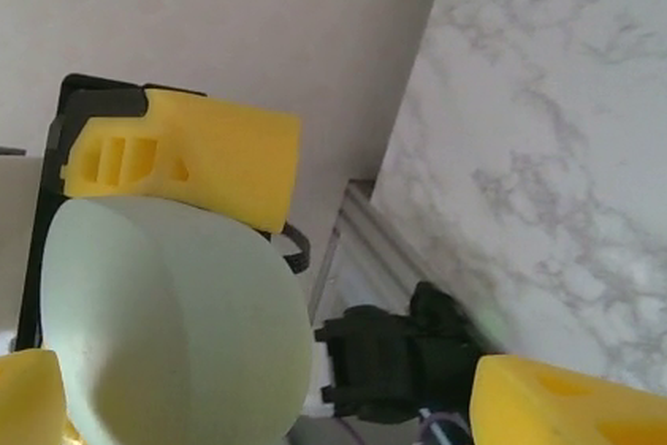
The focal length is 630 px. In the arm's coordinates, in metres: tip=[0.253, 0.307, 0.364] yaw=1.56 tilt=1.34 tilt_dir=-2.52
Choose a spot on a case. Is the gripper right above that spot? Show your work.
Case: at (178, 341)
Where the gripper would land: (267, 378)
Offset right in the picture ≈ 0.007 m (measured in the arm's xy plane; from this camera angle, the point appears left of the landing spot)
Offset up in the picture ≈ 0.003 m
Picture right, in the arm's axes = (cos(yaw), sin(yaw)) = (cos(1.56), sin(1.56)) = (0.011, 1.000)
Picture up, in the arm's axes = (-sin(yaw), cos(yaw)) = (-1.000, 0.011)
Move = offset right * picture right + offset up * picture up = 0.007 * (0.011, 1.000) + 0.003 * (-1.000, 0.011) = (-0.003, 0.007) m
New position = tip + move = (0.253, 0.307) + (-0.003, 0.007) = (0.250, 0.314) m
Distance to move = sqrt((-0.003)^2 + 0.007^2) = 0.008 m
Lined up (within 0.02 m)? 0.008 < 0.02, so yes
